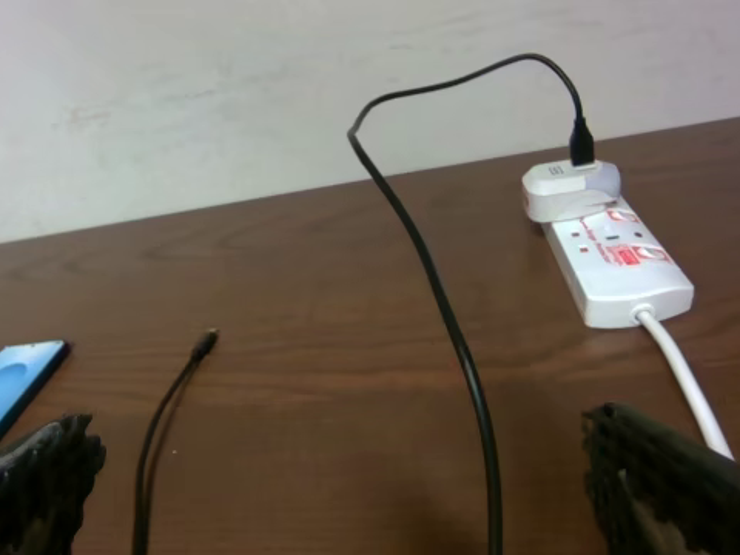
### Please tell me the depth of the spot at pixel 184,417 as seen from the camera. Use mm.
336 millimeters

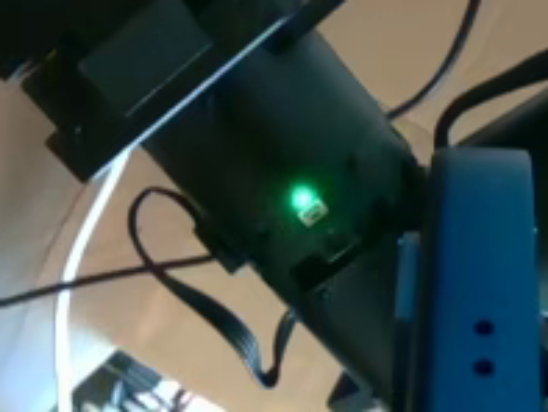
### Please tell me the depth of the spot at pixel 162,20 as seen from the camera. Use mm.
211 millimeters

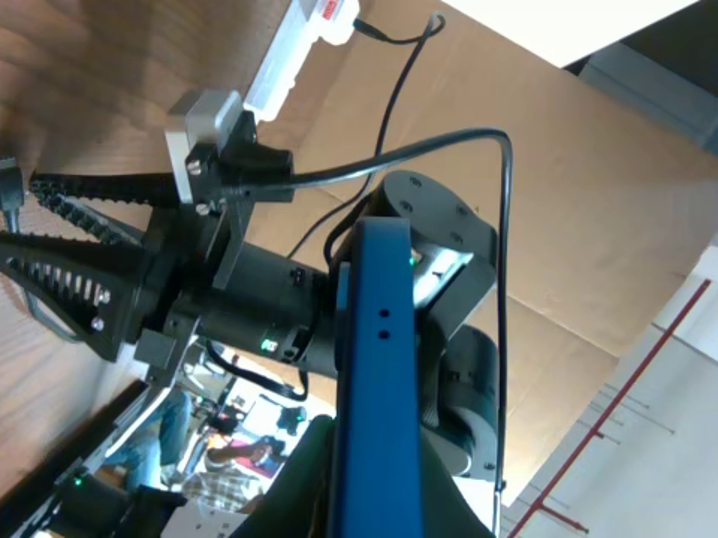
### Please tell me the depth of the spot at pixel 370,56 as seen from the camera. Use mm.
908 millimeters

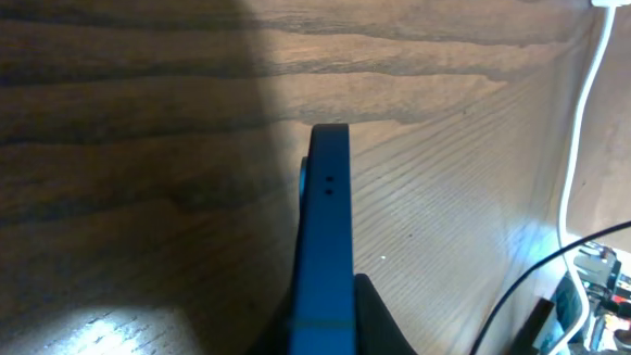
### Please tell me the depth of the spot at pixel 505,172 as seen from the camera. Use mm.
259 millimeters

